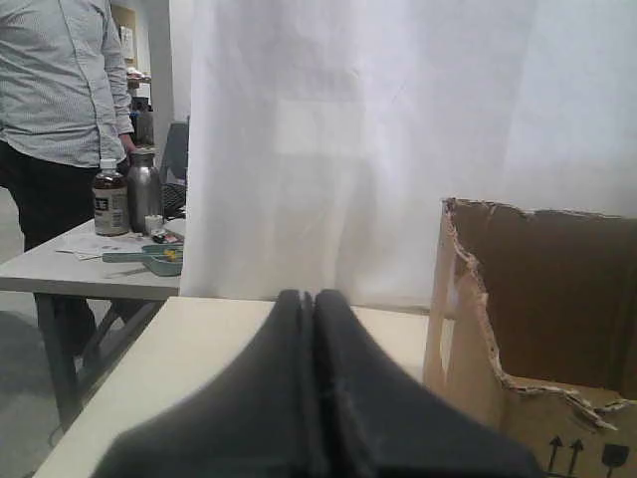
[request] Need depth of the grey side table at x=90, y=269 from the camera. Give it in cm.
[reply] Somewhere near 82.5 cm.
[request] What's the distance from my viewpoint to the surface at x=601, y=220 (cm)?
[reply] Somewhere near 44.5 cm.
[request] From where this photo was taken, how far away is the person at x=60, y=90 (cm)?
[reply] Maybe 112.0 cm.
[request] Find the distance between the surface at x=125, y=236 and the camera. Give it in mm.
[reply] Somewhere near 1000 mm.
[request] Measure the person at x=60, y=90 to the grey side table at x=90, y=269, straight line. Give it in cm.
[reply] Straight line: 51.7 cm.
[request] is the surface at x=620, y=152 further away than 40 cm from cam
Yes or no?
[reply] yes
